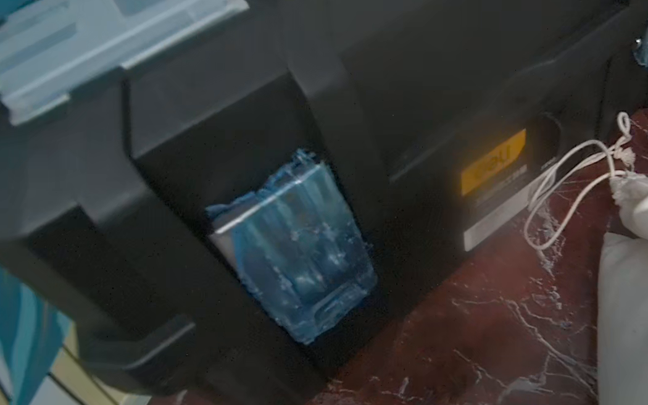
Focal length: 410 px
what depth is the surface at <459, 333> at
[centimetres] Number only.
23.8
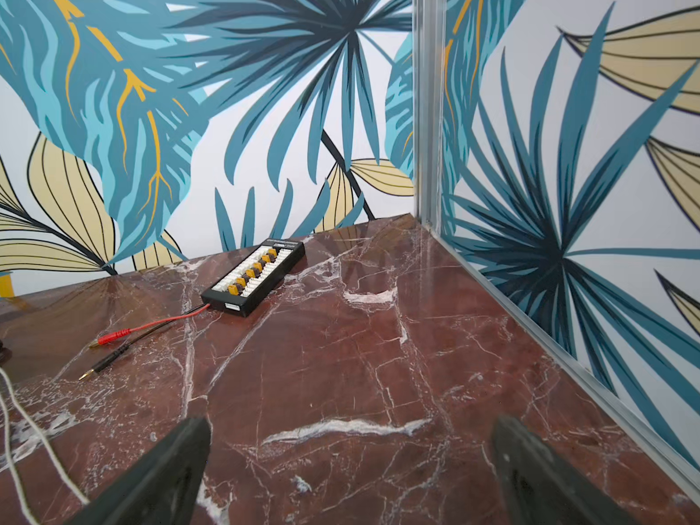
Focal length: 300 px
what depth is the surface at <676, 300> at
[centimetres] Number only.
22.2
